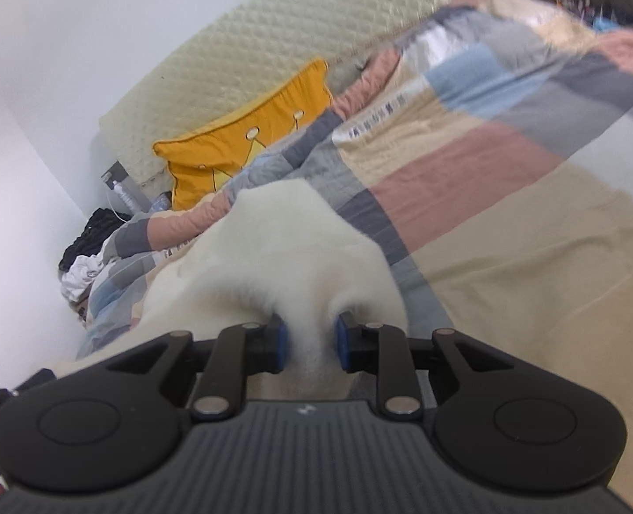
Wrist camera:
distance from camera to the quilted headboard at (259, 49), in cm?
Roughly 92.6 cm from the viewpoint.
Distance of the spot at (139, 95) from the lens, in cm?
It's about 100.5 cm away.
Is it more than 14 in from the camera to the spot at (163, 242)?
Yes
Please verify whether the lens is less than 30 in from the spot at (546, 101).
Yes
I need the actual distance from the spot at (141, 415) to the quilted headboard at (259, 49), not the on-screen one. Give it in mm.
They're about 1151 mm apart.
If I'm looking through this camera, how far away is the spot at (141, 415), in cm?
Looks like 5.0 cm.
